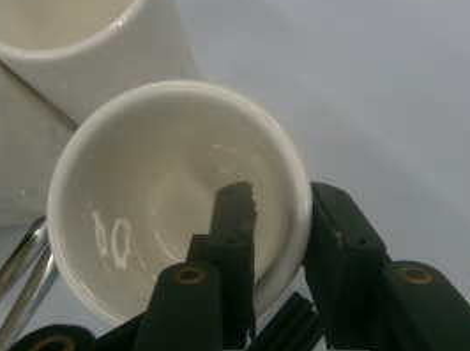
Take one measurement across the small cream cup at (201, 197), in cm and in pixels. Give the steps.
Physical size ≈ 6.0 cm
Opposite edges: (48, 209), (310, 190)
Size in pixels = √((310 - 48)² + (209 - 190)²) = 263 px
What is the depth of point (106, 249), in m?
0.09
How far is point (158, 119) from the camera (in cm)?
9.1
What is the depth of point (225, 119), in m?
0.09
